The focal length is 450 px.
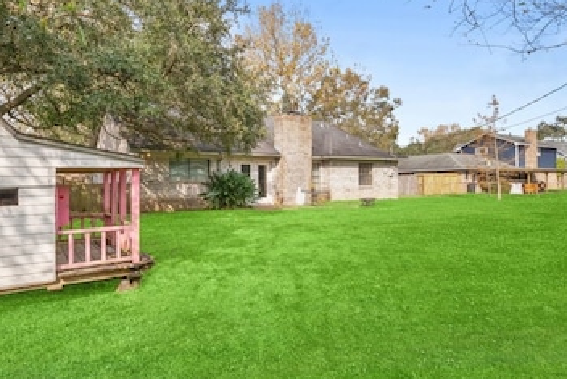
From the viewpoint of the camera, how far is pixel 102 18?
12339 millimetres

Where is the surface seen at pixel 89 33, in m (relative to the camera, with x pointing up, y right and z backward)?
(4.21, -5.22, -11.83)

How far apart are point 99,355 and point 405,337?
10.7 ft

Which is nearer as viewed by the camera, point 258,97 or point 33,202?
point 33,202

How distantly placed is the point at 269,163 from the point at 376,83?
2480 centimetres

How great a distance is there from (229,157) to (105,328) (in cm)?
1605

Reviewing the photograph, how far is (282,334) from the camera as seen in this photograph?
5.17 meters

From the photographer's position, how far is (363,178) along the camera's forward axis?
26666 millimetres

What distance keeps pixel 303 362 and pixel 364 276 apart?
10.3 feet

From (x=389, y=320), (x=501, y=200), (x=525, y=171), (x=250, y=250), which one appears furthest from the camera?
(x=525, y=171)

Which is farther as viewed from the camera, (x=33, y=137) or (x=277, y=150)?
(x=277, y=150)

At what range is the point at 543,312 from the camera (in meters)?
5.65

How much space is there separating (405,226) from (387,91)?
35.4m

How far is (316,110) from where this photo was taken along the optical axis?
130ft

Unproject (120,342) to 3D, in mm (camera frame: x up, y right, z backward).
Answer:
(-1687, -1810, -4945)

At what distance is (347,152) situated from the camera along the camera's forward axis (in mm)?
25686

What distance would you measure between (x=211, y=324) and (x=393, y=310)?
7.64ft

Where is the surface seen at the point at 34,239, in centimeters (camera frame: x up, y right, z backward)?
(-70, -351, -624)

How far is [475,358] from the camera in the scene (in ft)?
14.5

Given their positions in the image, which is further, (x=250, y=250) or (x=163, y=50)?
(x=163, y=50)

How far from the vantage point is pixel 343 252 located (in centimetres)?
919

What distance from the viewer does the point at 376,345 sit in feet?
15.8

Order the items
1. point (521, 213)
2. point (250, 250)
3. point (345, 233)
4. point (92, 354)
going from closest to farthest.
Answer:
point (92, 354) → point (250, 250) → point (345, 233) → point (521, 213)
